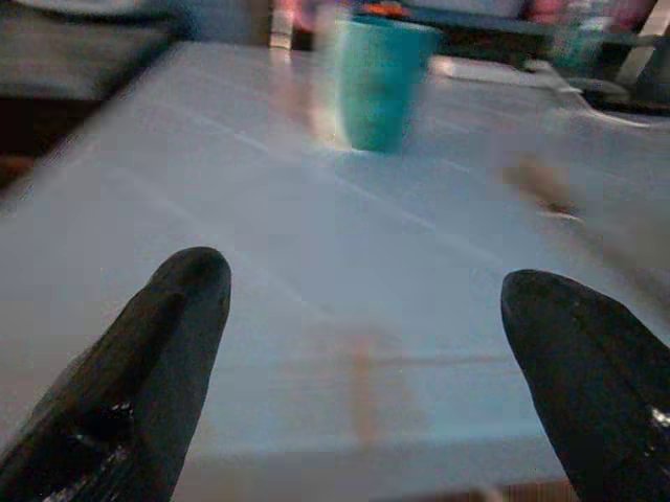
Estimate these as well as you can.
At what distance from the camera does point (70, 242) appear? Its depth is about 19.9 cm.
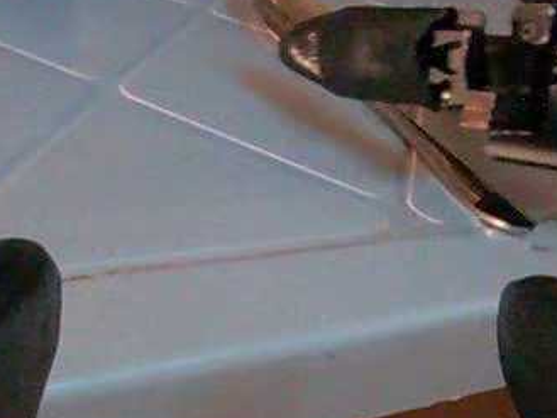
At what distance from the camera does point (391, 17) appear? Its depth is about 23.1 cm.
